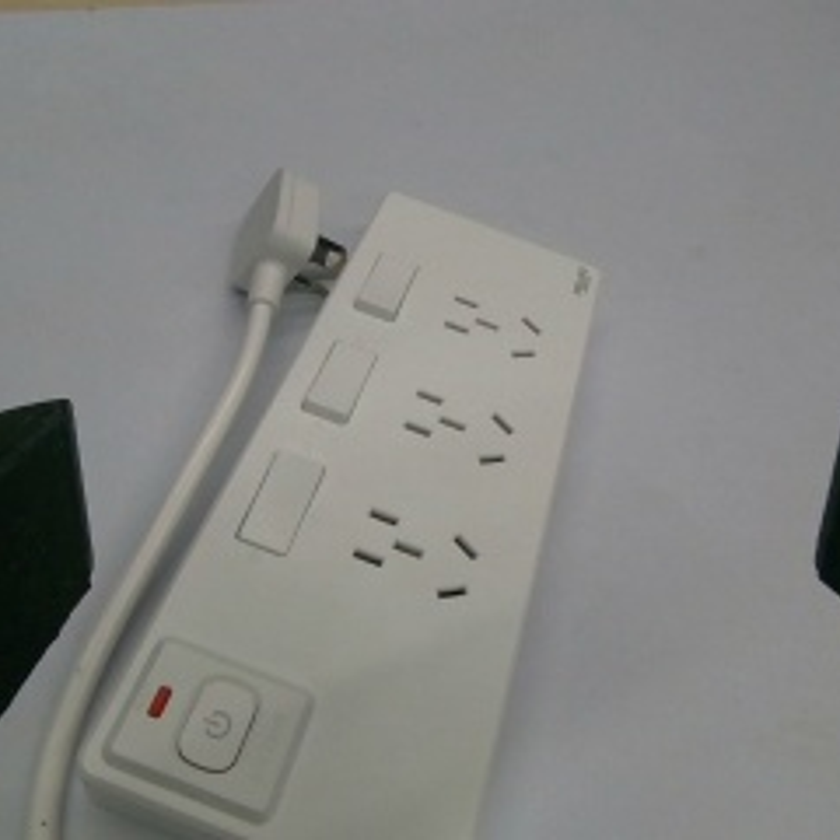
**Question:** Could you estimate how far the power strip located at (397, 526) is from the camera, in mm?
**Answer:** Approximately 200 millimetres.

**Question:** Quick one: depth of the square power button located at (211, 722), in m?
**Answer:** Somewhere near 0.162 metres.

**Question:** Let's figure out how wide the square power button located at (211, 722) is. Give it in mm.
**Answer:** roughly 12 millimetres

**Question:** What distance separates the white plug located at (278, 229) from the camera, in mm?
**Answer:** It's 244 millimetres away.

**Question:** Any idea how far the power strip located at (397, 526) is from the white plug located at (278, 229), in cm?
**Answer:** roughly 10.7 centimetres

